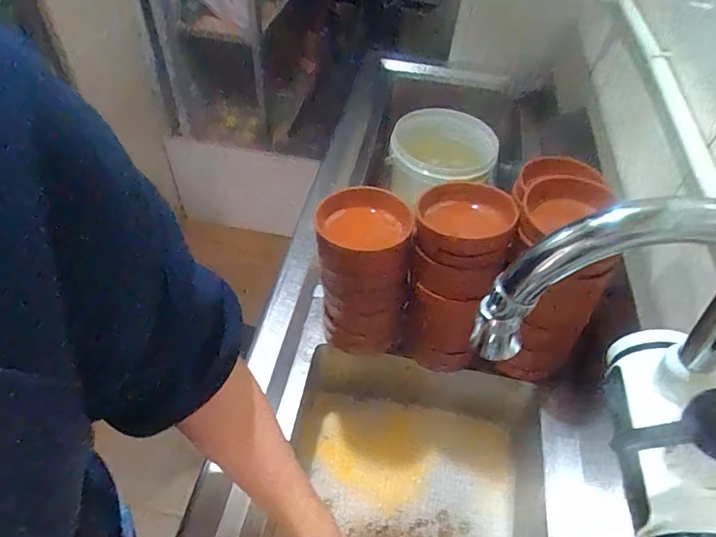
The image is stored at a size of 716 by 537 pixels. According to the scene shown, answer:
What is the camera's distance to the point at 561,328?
599 millimetres

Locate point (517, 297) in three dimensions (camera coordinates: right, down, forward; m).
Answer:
(0.081, 0.015, 0.245)

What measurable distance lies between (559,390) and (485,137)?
628 mm

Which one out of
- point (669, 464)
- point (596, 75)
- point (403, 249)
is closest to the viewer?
point (669, 464)

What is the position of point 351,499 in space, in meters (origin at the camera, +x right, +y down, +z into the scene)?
(-0.010, 0.355, 0.740)

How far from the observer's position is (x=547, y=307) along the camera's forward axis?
580 millimetres

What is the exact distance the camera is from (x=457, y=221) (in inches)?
23.69

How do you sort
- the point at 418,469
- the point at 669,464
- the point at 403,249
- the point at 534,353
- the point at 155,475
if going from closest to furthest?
the point at 669,464 → the point at 403,249 → the point at 534,353 → the point at 418,469 → the point at 155,475

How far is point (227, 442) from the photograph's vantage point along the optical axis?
0.392 metres

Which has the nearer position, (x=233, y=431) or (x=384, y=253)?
(x=233, y=431)

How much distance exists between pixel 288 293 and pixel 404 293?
21.8 centimetres

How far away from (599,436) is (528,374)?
0.405 ft

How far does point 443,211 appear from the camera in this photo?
595 mm

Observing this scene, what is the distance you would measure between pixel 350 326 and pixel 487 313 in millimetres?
393

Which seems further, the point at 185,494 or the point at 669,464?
the point at 185,494

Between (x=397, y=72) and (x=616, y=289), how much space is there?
92.5 centimetres

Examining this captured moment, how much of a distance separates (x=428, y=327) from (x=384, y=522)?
32.5 cm

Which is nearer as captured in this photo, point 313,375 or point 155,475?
point 313,375

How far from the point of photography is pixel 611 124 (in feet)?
3.665

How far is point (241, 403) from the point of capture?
39.9 cm

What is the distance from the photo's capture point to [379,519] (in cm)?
72.3

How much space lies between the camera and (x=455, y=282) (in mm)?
563

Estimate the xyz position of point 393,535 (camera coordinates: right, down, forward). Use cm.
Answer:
(5.3, 39.5, 71.0)
